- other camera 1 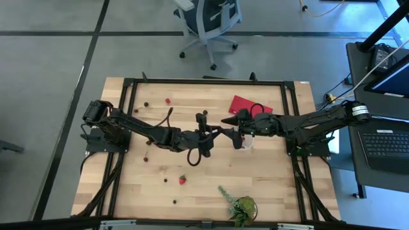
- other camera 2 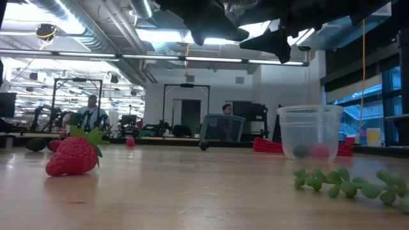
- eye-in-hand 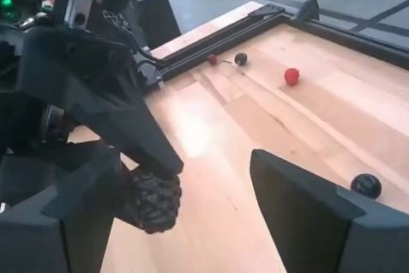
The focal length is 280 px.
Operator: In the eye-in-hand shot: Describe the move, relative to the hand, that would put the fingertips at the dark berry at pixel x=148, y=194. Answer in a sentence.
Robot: Head 1.7 cm left, 1.4 cm down and 0.0 cm back.
